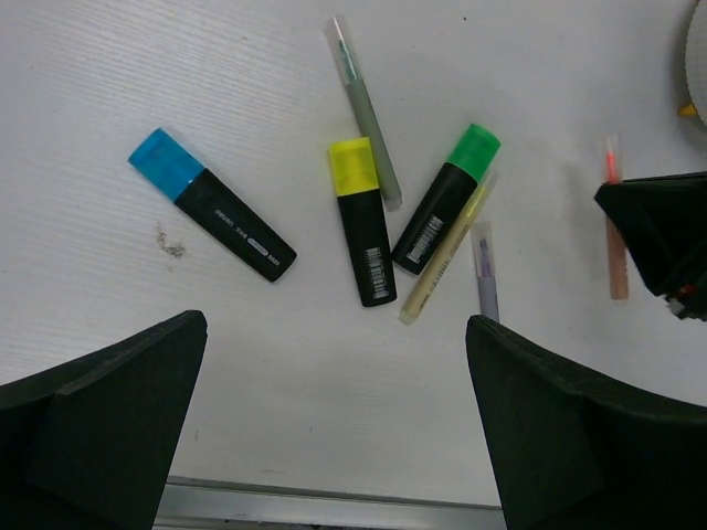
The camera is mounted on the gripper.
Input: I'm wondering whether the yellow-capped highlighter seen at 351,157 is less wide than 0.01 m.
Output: No
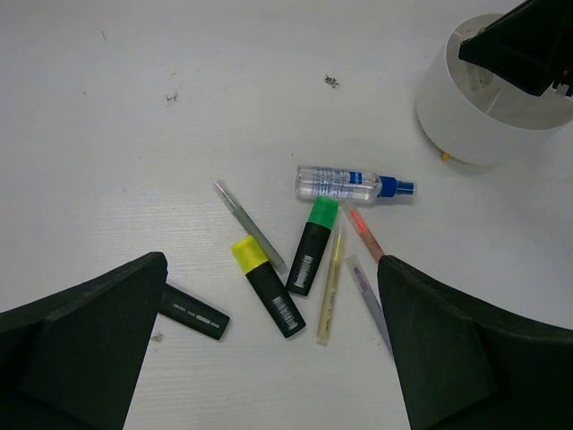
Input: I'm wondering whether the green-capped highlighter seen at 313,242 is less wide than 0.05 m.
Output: Yes
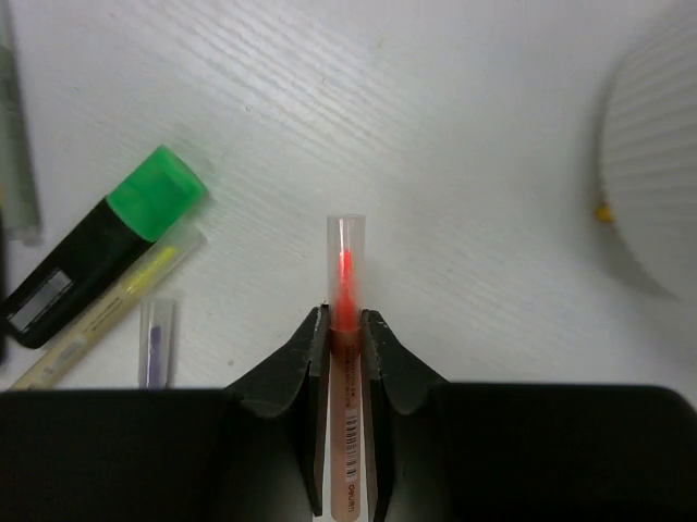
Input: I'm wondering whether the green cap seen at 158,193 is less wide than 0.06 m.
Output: Yes
